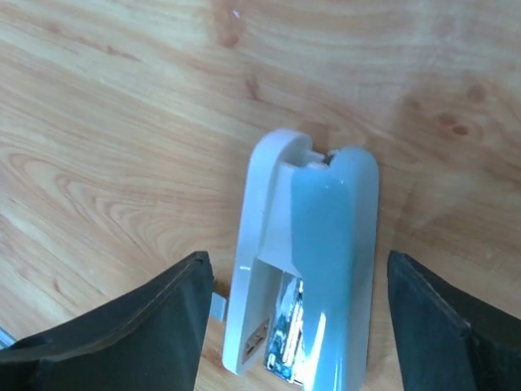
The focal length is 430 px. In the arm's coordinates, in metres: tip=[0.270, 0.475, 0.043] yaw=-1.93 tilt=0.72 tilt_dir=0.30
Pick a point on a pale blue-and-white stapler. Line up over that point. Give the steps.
Pale blue-and-white stapler: at (301, 286)
Going straight down, the gripper lands at: (281, 263)
Offset right in the image ≈ 0.008 m
Offset up in the image ≈ -0.007 m
Image right, in the arm's axes = (cos(yaw), sin(yaw)) = (cos(-1.93), sin(-1.93)) = (-0.352, -0.936)
Image up, in the arm's axes = (-sin(yaw), cos(yaw)) = (0.936, -0.352)
Move = offset right × image right + offset up × image up = 0.008 × (-0.352, -0.936) + (-0.007) × (0.936, -0.352) = (-0.009, -0.005) m
Goal = tip + move = (0.270, 0.475) + (-0.009, -0.005) = (0.261, 0.470) m
Length of the move = √((-0.009)² + (-0.005)²) = 0.010 m
Lined up before moving (within 0.02 m)? 0.010 < 0.02, so yes
